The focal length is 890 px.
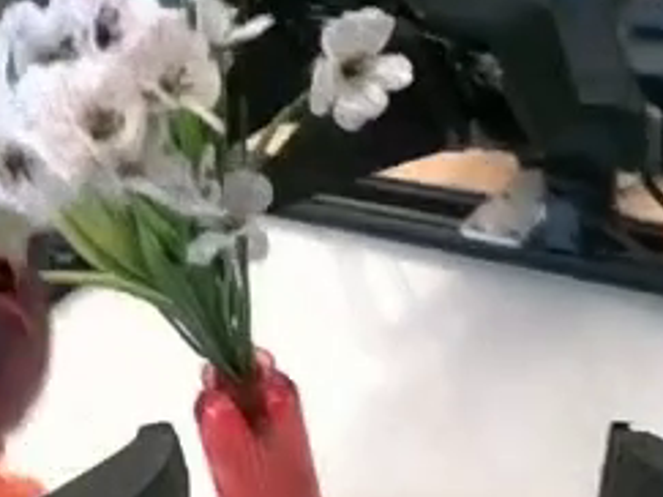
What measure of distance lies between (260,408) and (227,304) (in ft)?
0.212

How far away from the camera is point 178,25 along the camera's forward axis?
248 millimetres

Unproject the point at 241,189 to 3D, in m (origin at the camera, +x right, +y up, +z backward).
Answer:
(-0.030, 0.019, -0.293)

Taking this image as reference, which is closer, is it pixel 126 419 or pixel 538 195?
pixel 126 419

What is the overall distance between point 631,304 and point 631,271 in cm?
2.5

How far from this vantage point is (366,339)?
0.628 meters

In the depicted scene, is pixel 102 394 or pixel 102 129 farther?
pixel 102 394

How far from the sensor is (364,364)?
1.979 feet

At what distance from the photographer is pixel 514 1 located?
0.983 ft

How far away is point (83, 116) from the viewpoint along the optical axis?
0.234 metres

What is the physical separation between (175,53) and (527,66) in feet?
0.396

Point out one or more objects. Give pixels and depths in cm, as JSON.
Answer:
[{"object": "red vase", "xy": [266, 476], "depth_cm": 41.2}]

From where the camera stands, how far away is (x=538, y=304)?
0.633 meters

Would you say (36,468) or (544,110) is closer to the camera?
(544,110)

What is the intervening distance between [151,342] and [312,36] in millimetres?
366

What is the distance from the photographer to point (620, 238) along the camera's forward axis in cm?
64.5

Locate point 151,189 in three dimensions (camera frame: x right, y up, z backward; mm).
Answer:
(-54, 17, -264)

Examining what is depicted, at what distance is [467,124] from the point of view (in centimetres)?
33.2
